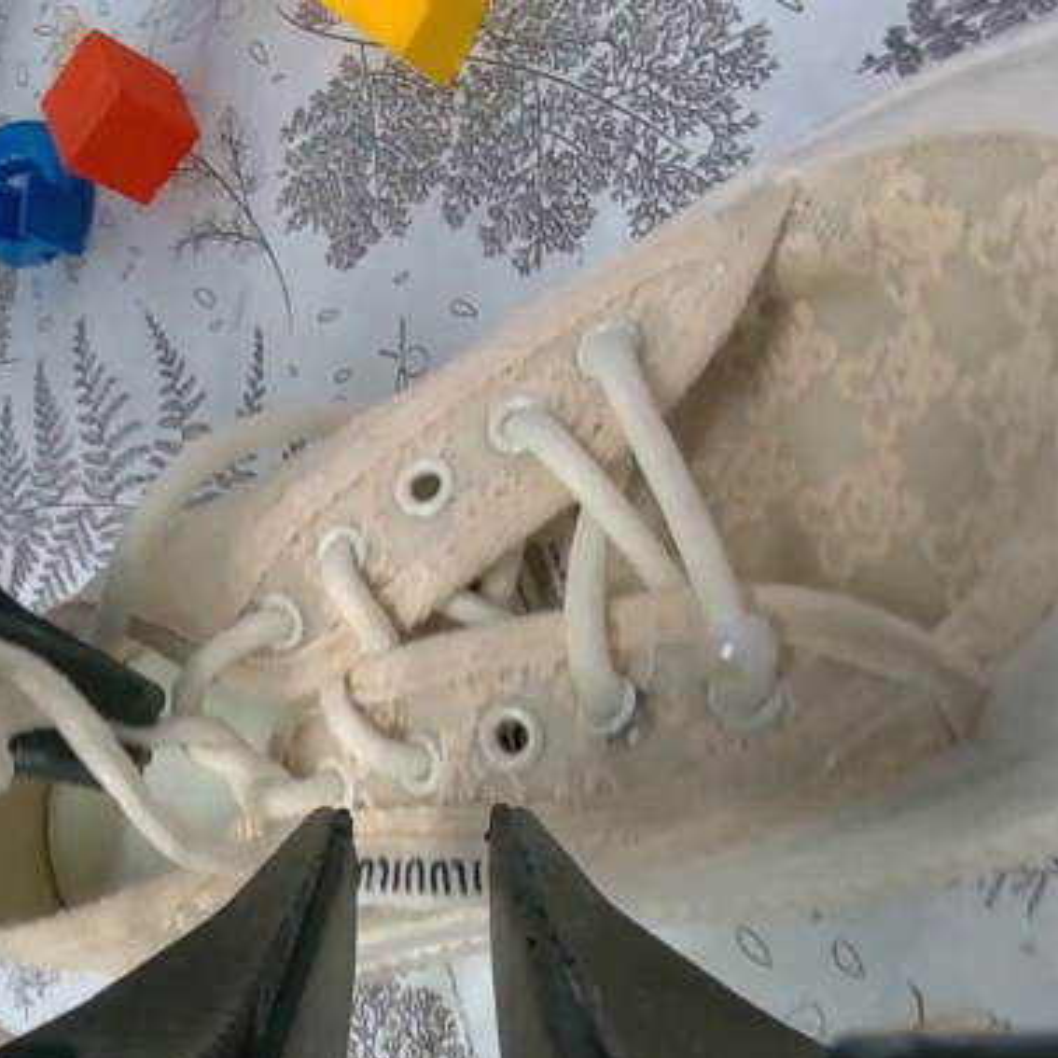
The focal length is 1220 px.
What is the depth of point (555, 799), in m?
0.159
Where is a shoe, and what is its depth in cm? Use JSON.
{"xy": [888, 530], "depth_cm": 15.6}
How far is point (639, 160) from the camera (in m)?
0.223
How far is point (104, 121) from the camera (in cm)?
28.9
